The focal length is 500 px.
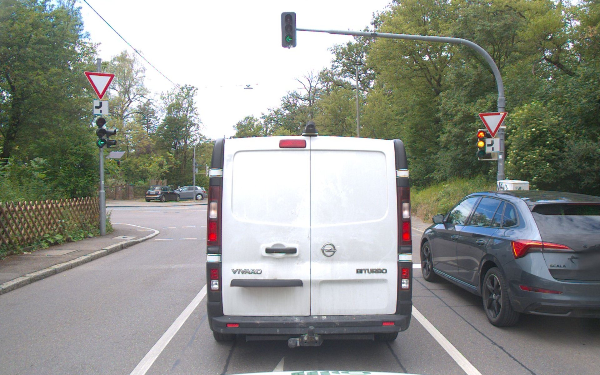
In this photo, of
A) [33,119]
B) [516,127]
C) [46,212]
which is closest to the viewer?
[46,212]

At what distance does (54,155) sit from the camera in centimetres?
1514

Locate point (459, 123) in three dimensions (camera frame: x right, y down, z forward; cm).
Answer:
(795, -298, 2590)

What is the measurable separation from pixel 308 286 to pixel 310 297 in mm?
88

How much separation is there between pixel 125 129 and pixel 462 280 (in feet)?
178

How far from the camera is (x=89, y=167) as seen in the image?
49.6 feet

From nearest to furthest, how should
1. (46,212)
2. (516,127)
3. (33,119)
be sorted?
(46,212)
(33,119)
(516,127)

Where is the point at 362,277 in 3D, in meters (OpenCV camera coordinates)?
(0.49, 0.75, 4.27)

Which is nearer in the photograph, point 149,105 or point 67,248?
point 67,248

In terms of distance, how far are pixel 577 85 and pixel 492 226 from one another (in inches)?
601

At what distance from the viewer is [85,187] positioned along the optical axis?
48.7ft

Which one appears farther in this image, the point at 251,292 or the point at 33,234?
the point at 33,234

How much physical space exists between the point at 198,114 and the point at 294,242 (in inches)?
2577

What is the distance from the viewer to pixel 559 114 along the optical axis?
1911 cm

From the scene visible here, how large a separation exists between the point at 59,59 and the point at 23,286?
960 centimetres

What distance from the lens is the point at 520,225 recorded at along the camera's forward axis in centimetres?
548

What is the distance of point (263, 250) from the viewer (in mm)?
4272

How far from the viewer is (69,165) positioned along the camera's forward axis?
1470cm

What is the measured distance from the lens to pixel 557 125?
1858 centimetres

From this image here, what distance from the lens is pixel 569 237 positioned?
4.96 metres

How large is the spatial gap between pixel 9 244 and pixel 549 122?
1741 centimetres

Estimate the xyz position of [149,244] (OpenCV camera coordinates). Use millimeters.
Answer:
(-4281, 1565, 13904)

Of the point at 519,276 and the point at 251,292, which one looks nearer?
the point at 251,292
